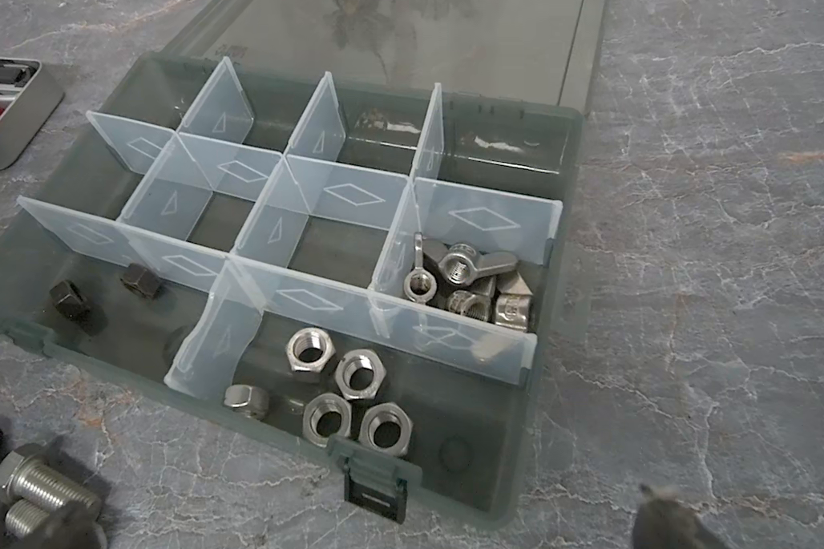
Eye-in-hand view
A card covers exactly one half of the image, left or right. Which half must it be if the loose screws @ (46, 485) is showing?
right
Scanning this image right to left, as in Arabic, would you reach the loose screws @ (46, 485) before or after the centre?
after
